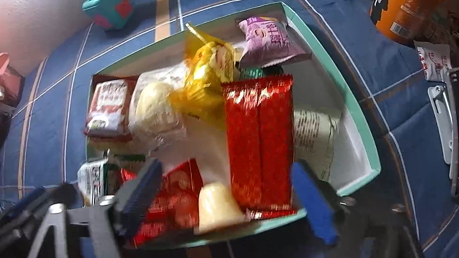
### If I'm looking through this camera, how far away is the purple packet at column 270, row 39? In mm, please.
171

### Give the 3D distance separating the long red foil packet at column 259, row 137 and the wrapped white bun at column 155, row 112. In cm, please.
9.2

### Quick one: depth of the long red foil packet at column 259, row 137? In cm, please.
15.1

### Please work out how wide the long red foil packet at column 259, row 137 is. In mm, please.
53

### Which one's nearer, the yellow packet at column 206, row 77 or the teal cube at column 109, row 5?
yellow packet

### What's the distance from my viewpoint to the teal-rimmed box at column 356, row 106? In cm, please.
15.5

